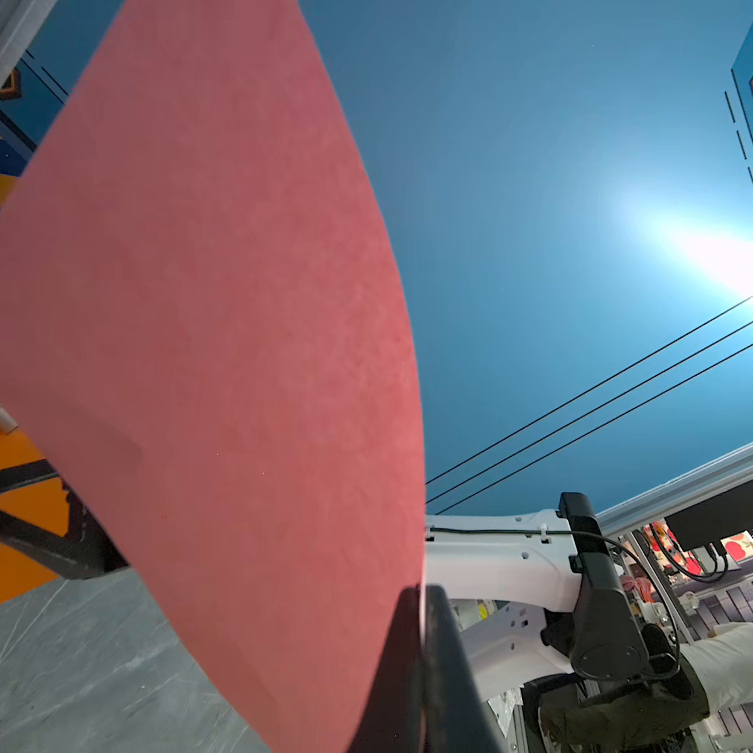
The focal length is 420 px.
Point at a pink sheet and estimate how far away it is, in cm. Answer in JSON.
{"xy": [176, 315], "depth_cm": 9.8}
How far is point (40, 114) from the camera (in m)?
0.48
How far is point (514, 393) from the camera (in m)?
0.65
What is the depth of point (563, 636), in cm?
36.7
